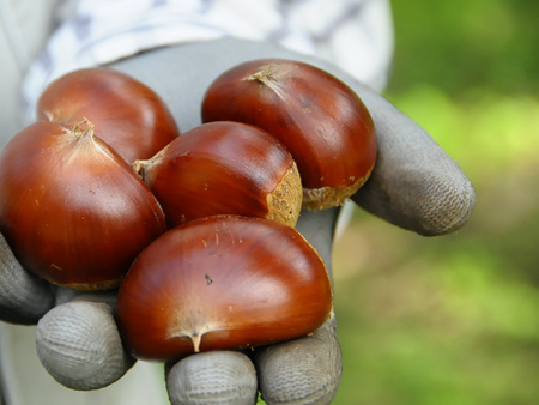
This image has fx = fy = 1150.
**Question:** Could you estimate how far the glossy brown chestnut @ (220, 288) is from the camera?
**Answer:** 26.3 cm

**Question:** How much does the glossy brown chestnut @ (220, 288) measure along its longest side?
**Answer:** 4.9 cm

